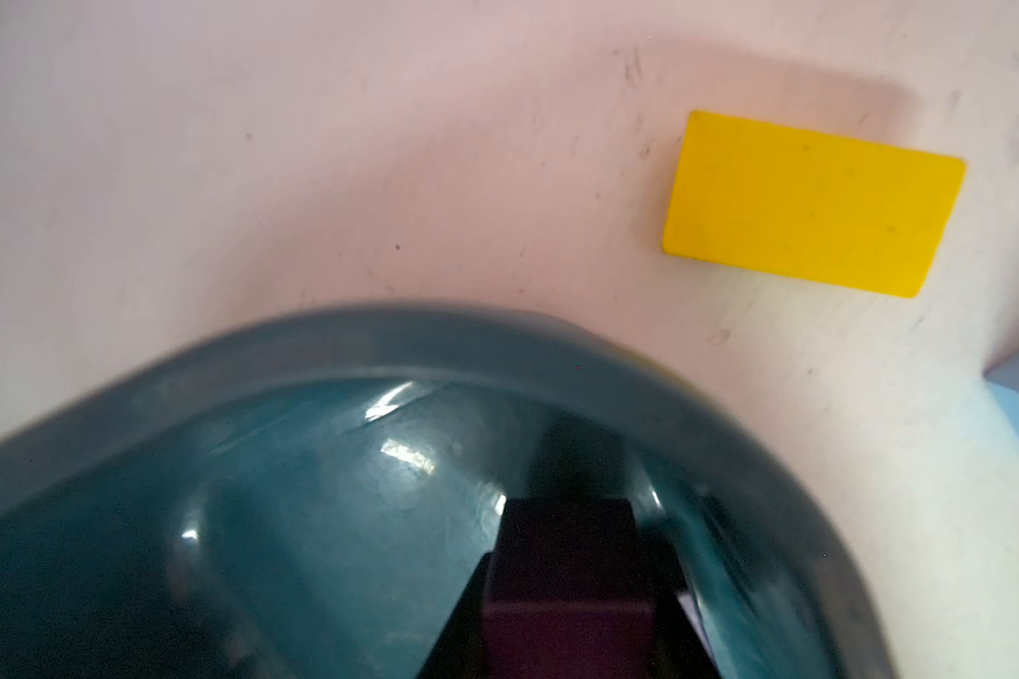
Prompt: Going by the photo, to move the purple cube at (569, 604) to where the yellow cube at (788, 202) is, would you go right or left?
Response: Right

Prompt: To be placed on the purple cube at (569, 604), does the yellow cube at (788, 202) have to go down or up in the frame?
Response: Down

